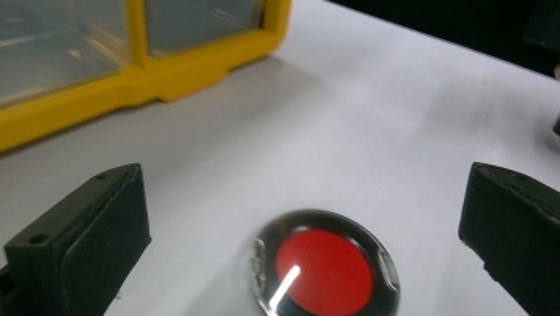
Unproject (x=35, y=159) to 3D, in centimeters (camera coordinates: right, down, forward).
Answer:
(-12.5, 0.1, 16.8)

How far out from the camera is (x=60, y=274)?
0.056 m

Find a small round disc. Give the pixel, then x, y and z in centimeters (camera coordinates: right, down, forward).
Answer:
[324, 275], at (1.8, 4.9, 14.3)

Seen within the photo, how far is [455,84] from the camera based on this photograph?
32.5 centimetres

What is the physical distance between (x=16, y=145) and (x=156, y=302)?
11.9 centimetres

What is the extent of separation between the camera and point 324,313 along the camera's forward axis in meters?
0.131

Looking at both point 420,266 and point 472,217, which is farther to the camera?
point 420,266

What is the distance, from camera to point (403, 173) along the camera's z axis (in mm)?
213

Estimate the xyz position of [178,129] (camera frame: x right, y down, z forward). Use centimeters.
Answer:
(-6.2, -1.7, 20.6)

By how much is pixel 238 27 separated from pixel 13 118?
16.6 centimetres

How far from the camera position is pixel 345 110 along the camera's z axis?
0.840 feet

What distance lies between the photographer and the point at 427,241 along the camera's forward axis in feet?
0.576

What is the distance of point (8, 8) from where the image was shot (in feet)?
0.467

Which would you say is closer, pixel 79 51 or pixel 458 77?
pixel 79 51

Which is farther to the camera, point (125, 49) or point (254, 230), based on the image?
point (125, 49)

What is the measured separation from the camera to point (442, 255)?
0.560 ft

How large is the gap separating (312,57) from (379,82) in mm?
66

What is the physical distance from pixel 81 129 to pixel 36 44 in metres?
0.050
